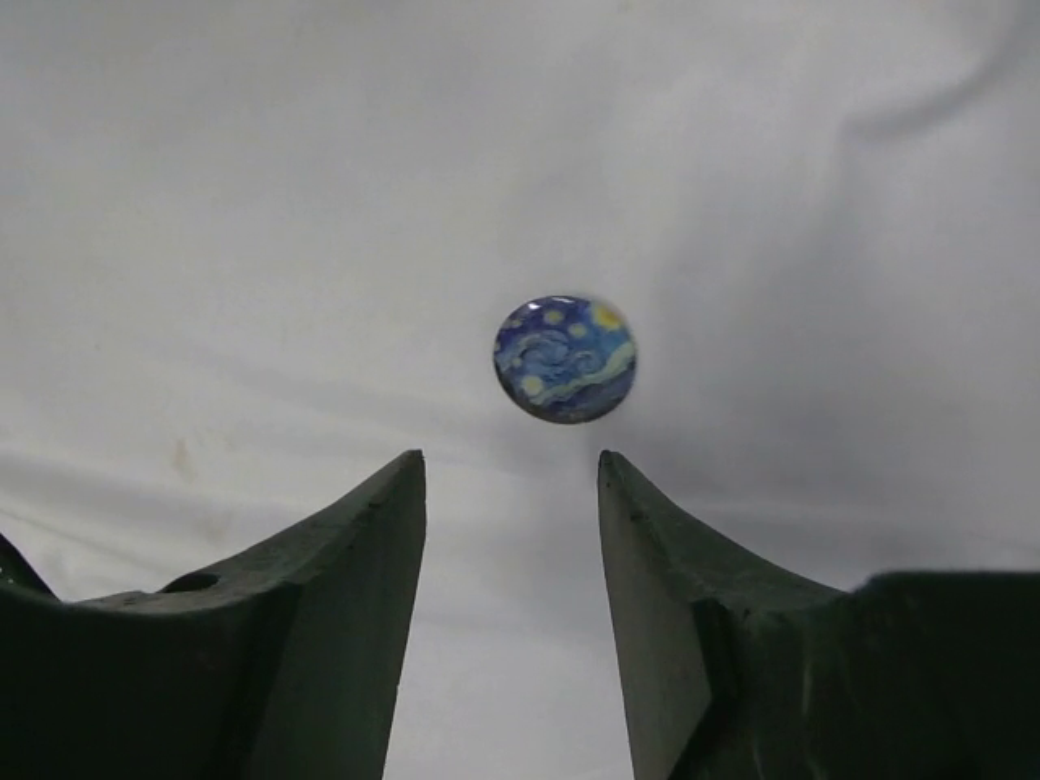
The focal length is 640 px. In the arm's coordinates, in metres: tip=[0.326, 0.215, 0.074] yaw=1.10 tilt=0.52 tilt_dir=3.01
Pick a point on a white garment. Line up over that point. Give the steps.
White garment: pixel (280, 210)
Going straight down, the gripper lands at: (551, 379)
Gap right in the picture ≈ -0.086 m
Gap up in the picture ≈ 0.049 m
Picture right, in the arm's axes = (cos(yaw), sin(yaw)) = (cos(1.10), sin(1.10)) = (0.454, 0.891)
Picture up, in the arm's axes = (-sin(yaw), cos(yaw)) = (-0.891, 0.454)
Move = gap right × picture right + gap up × picture up = -0.086 × (0.454, 0.891) + 0.049 × (-0.891, 0.454) = (-0.083, -0.054) m
Target = tip + move = (0.326, 0.215) + (-0.083, -0.054) = (0.243, 0.161) m
Distance to move = √((-0.083)² + (-0.054)²) = 0.099 m
Lined up already (within 0.02 m)? 0.099 ≥ 0.02, so no
